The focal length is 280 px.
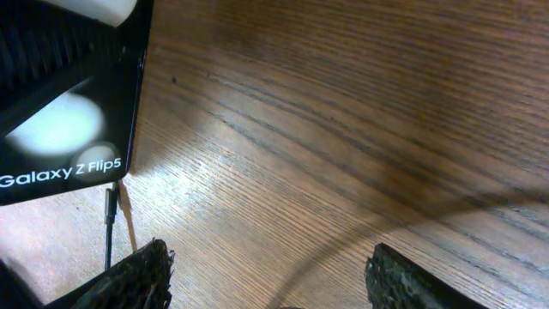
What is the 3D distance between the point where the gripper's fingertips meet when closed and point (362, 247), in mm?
45

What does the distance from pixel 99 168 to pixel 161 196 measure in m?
0.04

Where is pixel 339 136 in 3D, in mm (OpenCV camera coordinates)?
(28, -7, 114)

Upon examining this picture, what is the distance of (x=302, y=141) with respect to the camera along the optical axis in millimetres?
123

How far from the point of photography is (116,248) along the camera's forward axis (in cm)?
21.9

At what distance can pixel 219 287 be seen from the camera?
6.62 inches

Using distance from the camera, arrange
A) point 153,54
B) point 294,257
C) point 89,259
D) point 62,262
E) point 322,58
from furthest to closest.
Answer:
point 62,262 > point 89,259 > point 153,54 > point 294,257 > point 322,58

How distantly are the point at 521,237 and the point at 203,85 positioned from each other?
0.14 meters

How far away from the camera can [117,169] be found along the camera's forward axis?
18.1 centimetres

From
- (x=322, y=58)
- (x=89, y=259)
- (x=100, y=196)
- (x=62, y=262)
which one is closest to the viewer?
(x=322, y=58)

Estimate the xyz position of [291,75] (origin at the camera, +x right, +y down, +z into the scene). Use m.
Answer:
(0.008, -0.034, 0.119)

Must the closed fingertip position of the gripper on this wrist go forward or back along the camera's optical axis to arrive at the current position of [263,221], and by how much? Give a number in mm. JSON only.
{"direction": "forward", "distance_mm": 47}

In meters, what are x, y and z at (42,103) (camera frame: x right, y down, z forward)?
(-0.099, -0.022, 0.119)

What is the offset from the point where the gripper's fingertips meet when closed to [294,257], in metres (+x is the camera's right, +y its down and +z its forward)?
(0.011, 0.016, 0.042)

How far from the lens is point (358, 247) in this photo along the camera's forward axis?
119mm

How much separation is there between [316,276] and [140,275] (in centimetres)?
8.5

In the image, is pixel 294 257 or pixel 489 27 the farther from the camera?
pixel 294 257

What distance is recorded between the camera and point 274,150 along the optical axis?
0.13 metres

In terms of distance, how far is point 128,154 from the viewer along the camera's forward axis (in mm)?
182

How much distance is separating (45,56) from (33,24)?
12 millimetres

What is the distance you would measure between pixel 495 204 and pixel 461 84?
4.2cm

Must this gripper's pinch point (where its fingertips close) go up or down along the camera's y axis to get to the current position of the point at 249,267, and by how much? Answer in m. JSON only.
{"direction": "down", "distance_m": 0.028}

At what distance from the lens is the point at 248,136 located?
0.447 ft

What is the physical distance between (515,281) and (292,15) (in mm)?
126

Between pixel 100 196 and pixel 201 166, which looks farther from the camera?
pixel 100 196

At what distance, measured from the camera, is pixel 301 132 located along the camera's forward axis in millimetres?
122

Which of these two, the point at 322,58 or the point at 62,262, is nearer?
the point at 322,58
